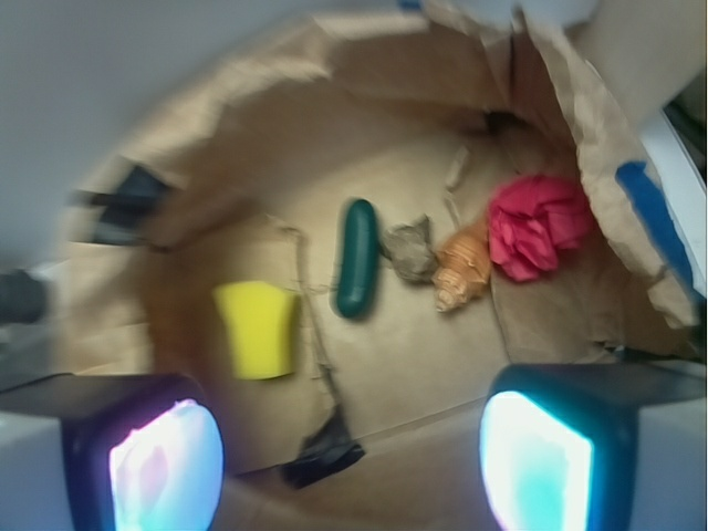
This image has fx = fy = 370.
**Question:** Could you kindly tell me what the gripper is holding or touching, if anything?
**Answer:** The gripper does not appear to be holding anything, as the space between its fingers is empty.

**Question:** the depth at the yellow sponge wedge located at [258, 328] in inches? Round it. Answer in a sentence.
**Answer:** I'd say 8 inches.

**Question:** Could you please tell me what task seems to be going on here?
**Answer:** The gripper seems to be positioned over a brown paper bag, perhaps to pick out one of the small items inside.

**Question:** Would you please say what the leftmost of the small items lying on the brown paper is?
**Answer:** It is a yellow block that looks like a piece of sponge.

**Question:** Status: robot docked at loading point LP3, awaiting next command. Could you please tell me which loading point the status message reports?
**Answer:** Loading point LP3.

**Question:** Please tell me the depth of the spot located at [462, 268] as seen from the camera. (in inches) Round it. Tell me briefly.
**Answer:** Depth: 8 inches.

